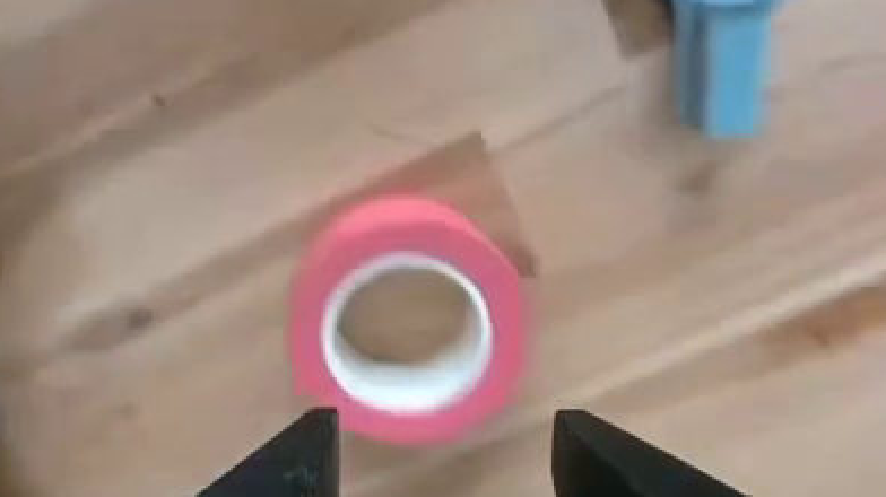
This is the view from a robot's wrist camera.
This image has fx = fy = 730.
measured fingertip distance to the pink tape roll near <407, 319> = 4.1 inches
